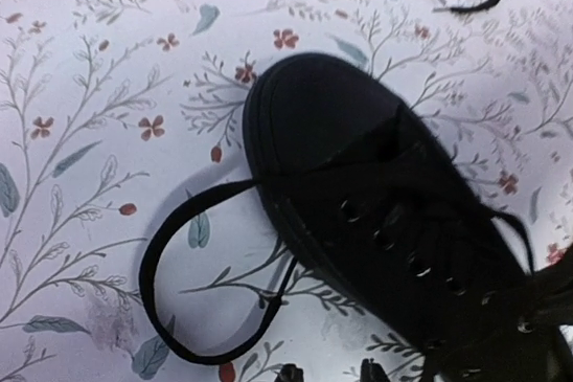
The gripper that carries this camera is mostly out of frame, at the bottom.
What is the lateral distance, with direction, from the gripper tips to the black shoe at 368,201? right 1.3cm
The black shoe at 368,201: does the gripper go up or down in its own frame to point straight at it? up
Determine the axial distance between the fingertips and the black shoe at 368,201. 5.4cm
